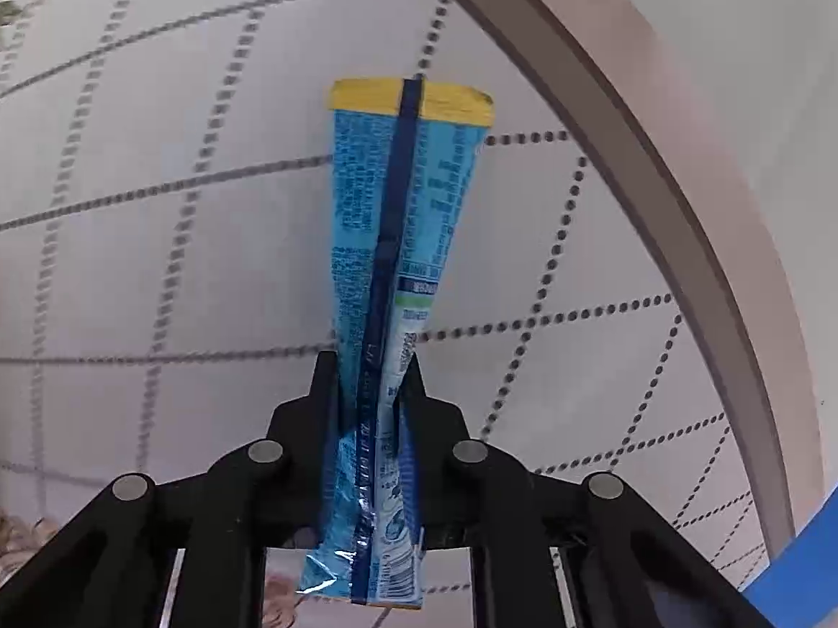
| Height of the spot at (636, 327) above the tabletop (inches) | 0 |
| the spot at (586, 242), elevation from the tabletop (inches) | 0 |
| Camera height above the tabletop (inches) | 5 |
